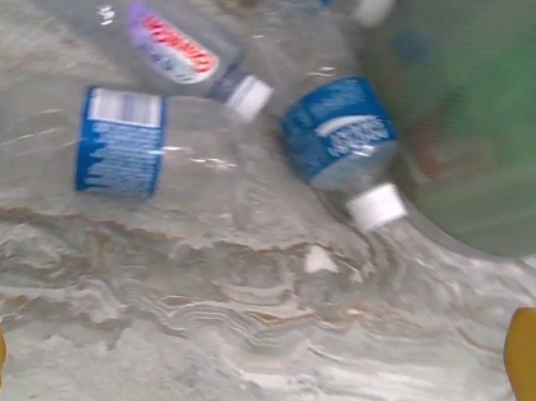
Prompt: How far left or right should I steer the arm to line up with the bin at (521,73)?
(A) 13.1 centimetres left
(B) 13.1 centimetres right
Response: (B) 13.1 centimetres right

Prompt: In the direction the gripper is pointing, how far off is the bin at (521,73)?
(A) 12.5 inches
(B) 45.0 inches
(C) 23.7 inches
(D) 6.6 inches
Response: (D) 6.6 inches

